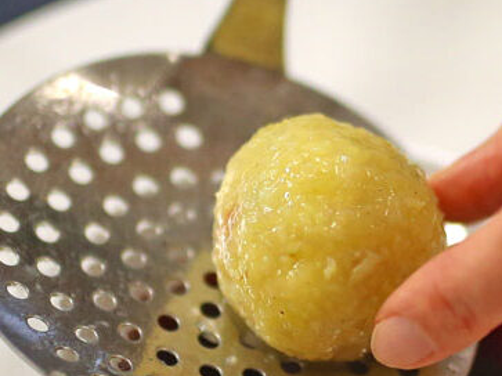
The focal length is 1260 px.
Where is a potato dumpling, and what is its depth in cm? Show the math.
Pixel: (320, 234)
Endpoints: (286, 353), (350, 126)
Apparent size = sqrt((350 - 286)^2 + (353 - 126)^2) = 236 px
Real size: about 5.0 cm
Distance = focal length * real size / apparent size = 1260 * 5.0 / 236 = 26.7 cm
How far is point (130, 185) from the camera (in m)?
0.31
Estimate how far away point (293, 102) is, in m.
0.33
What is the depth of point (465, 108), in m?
0.37
